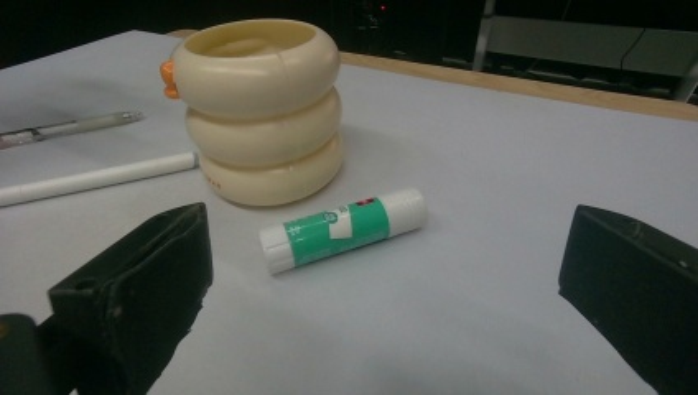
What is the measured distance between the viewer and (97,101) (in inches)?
15.12

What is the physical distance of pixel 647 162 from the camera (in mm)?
270

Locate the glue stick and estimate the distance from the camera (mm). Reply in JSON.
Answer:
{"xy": [344, 227], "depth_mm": 195}

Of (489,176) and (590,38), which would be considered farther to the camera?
(590,38)

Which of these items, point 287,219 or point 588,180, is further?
point 588,180

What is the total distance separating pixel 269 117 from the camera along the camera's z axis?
19.9 cm

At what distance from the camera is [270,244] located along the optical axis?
186 mm

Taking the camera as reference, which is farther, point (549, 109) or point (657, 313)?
point (549, 109)

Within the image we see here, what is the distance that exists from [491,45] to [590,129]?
1522mm

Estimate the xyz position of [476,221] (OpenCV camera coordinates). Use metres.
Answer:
(0.082, 0.014, 0.226)

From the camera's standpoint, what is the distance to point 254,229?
22.7 cm

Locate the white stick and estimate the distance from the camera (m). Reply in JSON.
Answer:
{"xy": [99, 180], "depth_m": 0.261}

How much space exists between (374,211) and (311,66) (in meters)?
0.09

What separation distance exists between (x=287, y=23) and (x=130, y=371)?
233 mm

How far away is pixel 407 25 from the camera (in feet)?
5.61

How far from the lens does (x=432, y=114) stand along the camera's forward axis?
0.34 m

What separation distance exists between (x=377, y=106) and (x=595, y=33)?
5.127 ft

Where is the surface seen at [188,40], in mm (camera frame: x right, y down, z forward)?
(-94, -94, 210)

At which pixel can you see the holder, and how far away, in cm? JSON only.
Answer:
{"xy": [264, 116], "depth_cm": 19.7}

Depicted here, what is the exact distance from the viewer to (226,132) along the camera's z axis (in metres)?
0.20
